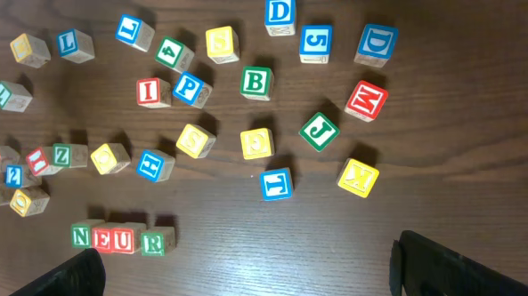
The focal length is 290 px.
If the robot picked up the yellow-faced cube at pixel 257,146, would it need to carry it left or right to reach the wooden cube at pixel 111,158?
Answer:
Left
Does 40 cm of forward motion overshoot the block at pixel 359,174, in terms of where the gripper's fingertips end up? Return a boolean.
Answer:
True
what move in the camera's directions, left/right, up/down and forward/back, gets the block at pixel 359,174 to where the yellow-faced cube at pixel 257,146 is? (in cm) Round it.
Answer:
10 cm to the left, 3 cm up, 3 cm forward
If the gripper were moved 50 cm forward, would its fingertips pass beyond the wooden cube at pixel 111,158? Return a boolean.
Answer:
True
